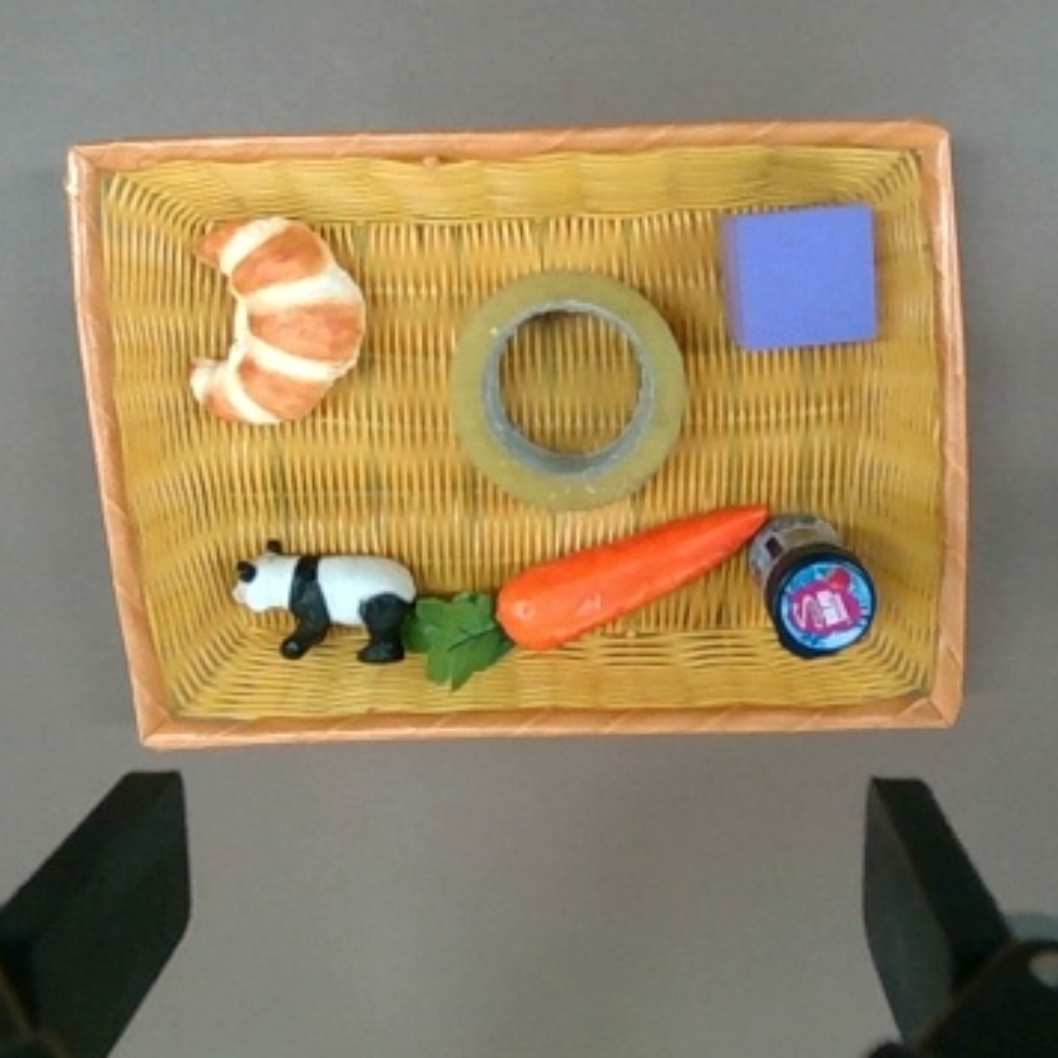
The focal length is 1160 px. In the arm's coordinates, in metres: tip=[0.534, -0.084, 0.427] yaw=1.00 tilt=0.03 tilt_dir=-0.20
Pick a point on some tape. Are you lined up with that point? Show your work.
Tape: at (539, 474)
Spot straight below the gripper: (570, 438)
Gap right in the image ~ -0.014 m
Gap up in the image ~ -0.011 m
Image right, in the arm's axes = (cos(yaw), sin(yaw)) = (cos(1.00), sin(1.00)) = (0.540, 0.841)
Image up, in the arm's axes = (-sin(yaw), cos(yaw)) = (-0.841, 0.540)
Move = gap right * image right + gap up * image up = -0.014 * (0.540, 0.841) + (-0.011) * (-0.841, 0.540) = (0.002, -0.018) m
New position = tip + move = (0.534, -0.084) + (0.002, -0.018) = (0.536, -0.102) m
Distance to move = sqrt(0.002**2 + (-0.018)**2) = 0.018 m
Lined up (within 0.02 m)? 0.018 < 0.02, so yes
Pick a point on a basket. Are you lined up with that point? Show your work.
Basket: at (848, 435)
Spot straight below the gripper: (570, 438)
Gap right in the image ~ 0.142 m
Gap up in the image ~ 0.000 m
Image right, in the arm's axes = (cos(yaw), sin(yaw)) = (cos(1.00), sin(1.00)) = (0.540, 0.841)
Image up, in the arm's axes = (-sin(yaw), cos(yaw)) = (-0.841, 0.540)
Move = gap right * image right + gap up * image up = 0.142 * (0.540, 0.841) + 0.000 * (-0.841, 0.540) = (0.077, 0.119) m
New position = tip + move = (0.534, -0.084) + (0.077, 0.119) = (0.611, 0.035) m
Distance to move = sqrt(0.077**2 + 0.119**2) = 0.142 m
Lined up (within 0.02 m)? 0.142 >= 0.02, so no
